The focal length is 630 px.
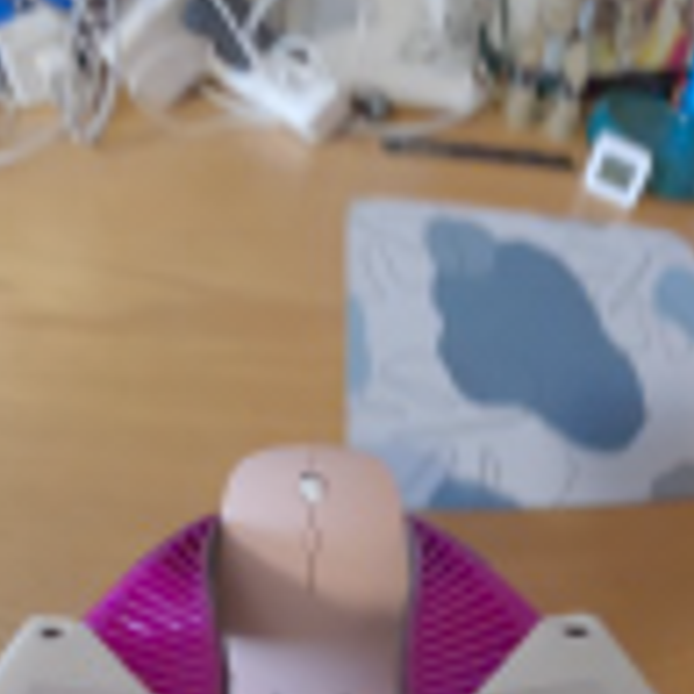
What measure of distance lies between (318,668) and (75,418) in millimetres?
201

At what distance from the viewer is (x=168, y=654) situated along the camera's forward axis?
0.310 feet

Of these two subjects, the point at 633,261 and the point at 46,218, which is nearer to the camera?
the point at 46,218

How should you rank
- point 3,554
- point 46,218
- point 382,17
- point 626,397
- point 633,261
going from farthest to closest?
1. point 382,17
2. point 633,261
3. point 46,218
4. point 626,397
5. point 3,554

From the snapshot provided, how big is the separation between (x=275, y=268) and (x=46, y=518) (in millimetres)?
191

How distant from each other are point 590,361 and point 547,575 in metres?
0.132

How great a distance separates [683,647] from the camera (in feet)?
0.780

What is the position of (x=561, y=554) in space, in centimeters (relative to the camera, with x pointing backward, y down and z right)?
(-26.8, 9.8, 10.0)

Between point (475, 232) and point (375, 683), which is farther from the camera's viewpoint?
point (475, 232)

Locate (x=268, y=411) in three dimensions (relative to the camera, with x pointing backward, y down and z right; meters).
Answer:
(-0.303, 0.032, -0.038)

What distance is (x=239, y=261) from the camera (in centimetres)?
36.4

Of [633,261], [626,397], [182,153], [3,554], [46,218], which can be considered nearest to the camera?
[3,554]

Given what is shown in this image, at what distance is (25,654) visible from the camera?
8.7 centimetres

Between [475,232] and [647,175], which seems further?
[647,175]

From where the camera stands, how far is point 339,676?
13.8 centimetres

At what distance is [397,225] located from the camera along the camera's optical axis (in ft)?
1.300

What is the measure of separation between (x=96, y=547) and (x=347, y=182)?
287 mm

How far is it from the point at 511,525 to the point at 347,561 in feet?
0.541

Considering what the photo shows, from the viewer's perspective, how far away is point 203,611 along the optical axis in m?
0.109

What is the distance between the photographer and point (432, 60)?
495 millimetres

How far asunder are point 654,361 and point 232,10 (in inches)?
14.31

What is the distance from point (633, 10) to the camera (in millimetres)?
468

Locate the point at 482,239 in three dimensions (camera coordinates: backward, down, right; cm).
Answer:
(-39.6, -6.8, 8.9)
